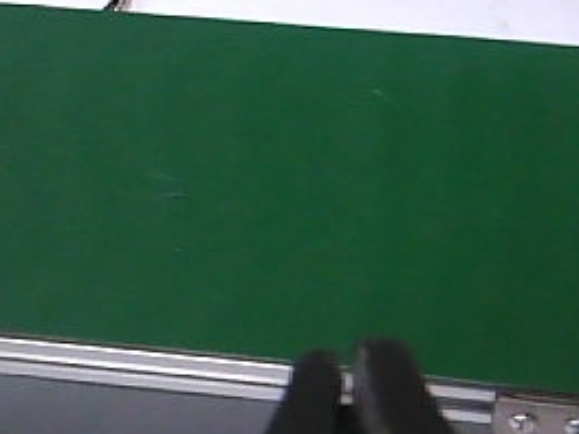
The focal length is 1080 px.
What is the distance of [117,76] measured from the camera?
0.400m

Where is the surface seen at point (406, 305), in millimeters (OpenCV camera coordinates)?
(36, 27, 331)

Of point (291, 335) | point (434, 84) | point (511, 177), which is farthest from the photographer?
point (434, 84)

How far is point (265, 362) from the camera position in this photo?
0.323m

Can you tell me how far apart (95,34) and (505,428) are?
21.2 cm

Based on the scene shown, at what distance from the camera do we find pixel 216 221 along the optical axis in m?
0.355

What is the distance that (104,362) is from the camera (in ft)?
1.092

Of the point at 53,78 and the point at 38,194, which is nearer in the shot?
the point at 38,194

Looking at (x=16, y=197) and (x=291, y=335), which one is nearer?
(x=291, y=335)

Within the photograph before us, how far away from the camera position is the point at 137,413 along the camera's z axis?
353 millimetres

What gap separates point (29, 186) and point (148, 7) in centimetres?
18.9

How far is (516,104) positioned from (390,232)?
0.072 metres

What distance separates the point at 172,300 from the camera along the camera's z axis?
1.107ft

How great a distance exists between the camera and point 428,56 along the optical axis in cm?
39.8

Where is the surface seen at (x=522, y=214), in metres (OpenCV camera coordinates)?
(0.076, -0.001, 0.350)

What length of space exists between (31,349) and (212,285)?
0.186ft

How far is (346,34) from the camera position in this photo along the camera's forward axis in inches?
16.04

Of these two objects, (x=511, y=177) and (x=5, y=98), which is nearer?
(x=511, y=177)

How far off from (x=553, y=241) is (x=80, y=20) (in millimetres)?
200

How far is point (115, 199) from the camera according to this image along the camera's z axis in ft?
1.194

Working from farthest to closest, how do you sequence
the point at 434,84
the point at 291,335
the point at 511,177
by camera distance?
the point at 434,84 → the point at 511,177 → the point at 291,335

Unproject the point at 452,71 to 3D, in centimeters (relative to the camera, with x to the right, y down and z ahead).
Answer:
(6.0, -5.3, 39.2)

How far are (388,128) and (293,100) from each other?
1.44 inches
